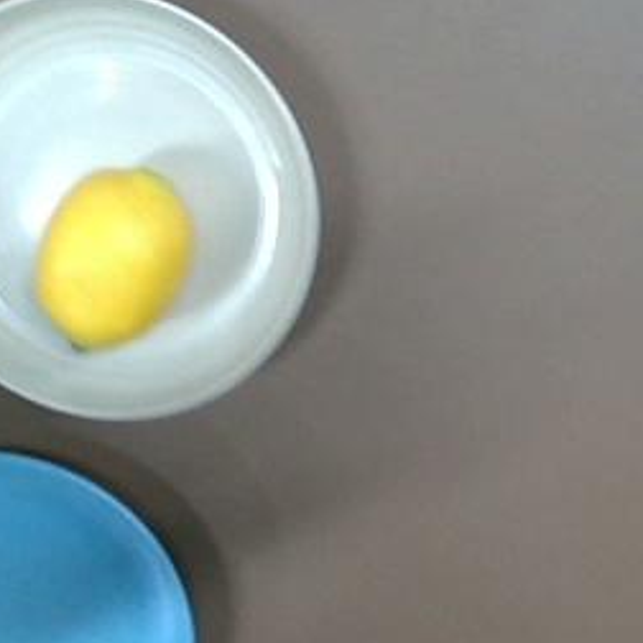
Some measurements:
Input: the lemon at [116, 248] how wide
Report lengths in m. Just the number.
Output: 0.076
